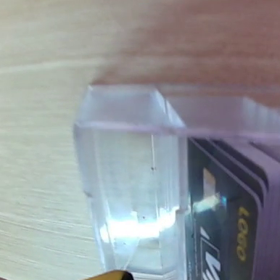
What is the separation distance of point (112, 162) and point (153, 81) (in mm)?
43

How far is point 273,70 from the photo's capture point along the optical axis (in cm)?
11.0

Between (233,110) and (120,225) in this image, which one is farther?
(120,225)

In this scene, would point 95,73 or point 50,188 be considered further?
point 50,188

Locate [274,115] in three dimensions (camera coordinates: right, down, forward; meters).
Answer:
(0.054, -0.010, 0.116)

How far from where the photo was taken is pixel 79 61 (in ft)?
0.43

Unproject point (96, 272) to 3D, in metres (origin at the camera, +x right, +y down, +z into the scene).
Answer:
(-0.029, 0.079, 0.171)

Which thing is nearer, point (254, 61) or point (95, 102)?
point (254, 61)

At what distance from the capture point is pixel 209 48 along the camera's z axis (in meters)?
0.11

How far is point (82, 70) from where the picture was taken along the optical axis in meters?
0.13

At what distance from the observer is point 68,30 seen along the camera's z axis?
127 mm

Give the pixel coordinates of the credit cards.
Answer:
(247, 246)

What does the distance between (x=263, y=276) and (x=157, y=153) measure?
0.08 meters

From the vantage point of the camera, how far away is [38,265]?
0.607 feet

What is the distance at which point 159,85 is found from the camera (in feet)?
0.41

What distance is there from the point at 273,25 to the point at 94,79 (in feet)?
0.26

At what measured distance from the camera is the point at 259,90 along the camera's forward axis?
0.11m

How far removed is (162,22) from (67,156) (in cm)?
7.7
